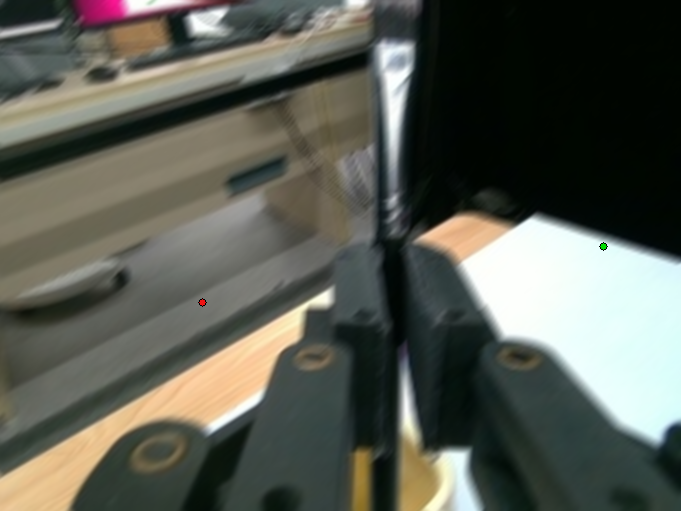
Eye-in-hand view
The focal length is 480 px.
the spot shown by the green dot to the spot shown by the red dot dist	1.40 m
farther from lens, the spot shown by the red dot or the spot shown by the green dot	The spot shown by the red dot
